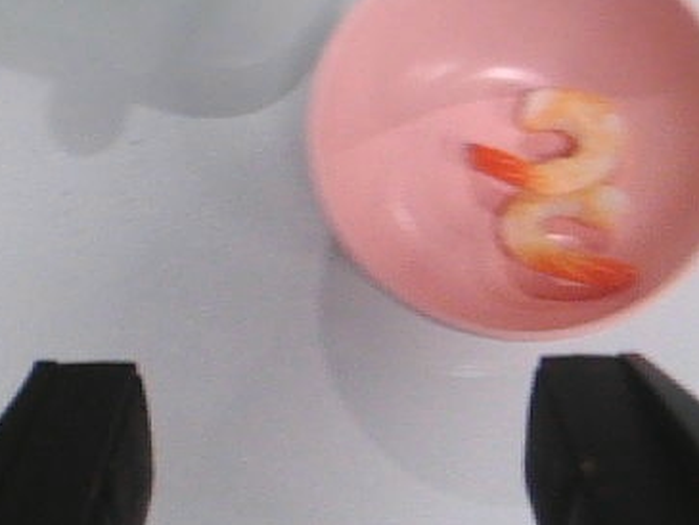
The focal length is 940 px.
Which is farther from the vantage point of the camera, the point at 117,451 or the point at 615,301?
the point at 615,301

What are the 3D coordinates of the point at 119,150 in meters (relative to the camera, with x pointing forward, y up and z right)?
(0.350, 0.042, -0.086)

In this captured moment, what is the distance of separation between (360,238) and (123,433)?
20.4 cm

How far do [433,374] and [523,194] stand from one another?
7.1cm

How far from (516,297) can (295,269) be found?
0.258 ft

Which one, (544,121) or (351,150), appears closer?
(351,150)

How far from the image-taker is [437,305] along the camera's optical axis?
297 mm

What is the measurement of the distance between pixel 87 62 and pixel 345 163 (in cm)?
11.7

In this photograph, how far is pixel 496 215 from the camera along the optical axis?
13.41 inches

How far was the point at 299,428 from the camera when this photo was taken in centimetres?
33.1

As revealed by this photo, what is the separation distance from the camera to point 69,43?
1.173 ft

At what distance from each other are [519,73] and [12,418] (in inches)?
10.98

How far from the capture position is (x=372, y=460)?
33.0 cm

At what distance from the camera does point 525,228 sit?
0.332m

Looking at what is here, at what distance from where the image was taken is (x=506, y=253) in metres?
0.335

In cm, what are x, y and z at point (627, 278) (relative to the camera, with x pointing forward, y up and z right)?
(31.0, -0.5, 8.9)

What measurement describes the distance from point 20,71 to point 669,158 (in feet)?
0.786

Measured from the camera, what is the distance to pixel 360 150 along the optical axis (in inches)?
12.86

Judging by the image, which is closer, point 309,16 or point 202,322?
point 202,322

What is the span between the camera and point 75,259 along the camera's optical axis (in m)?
0.340

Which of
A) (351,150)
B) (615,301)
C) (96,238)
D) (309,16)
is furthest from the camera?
(309,16)

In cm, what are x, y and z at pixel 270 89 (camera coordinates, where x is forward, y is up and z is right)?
(35.9, 6.7, -3.0)

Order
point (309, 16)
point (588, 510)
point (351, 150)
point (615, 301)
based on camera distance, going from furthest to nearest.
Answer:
point (309, 16)
point (351, 150)
point (615, 301)
point (588, 510)
